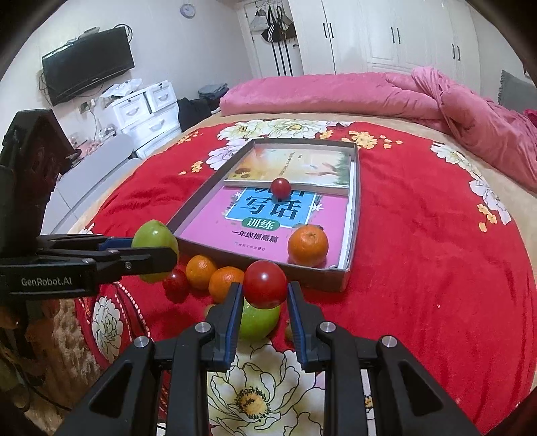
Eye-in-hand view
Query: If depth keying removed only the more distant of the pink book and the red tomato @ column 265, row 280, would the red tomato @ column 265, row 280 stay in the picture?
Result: Yes.
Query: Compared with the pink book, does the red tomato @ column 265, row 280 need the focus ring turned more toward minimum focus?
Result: Yes.
